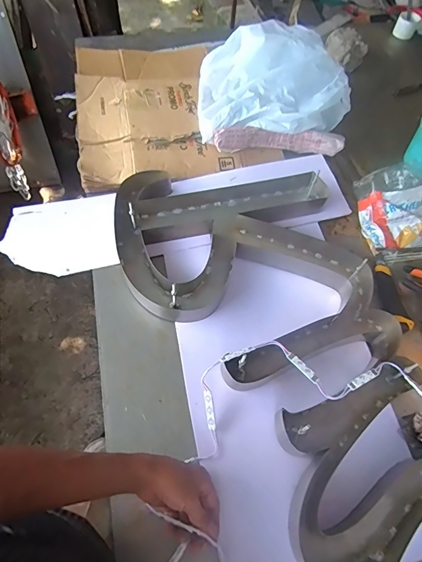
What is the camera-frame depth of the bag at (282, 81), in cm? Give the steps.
Edge pixels: (198, 91), (350, 91)
Physical span parallel to the image plane ≈ 34.9 cm
Span in the image = 350 - 198 = 152 px
Focal length ≈ 380 px
Depth = focal length × physical span / span in the image = 380 × 34.9 / 152 = 87.2 cm
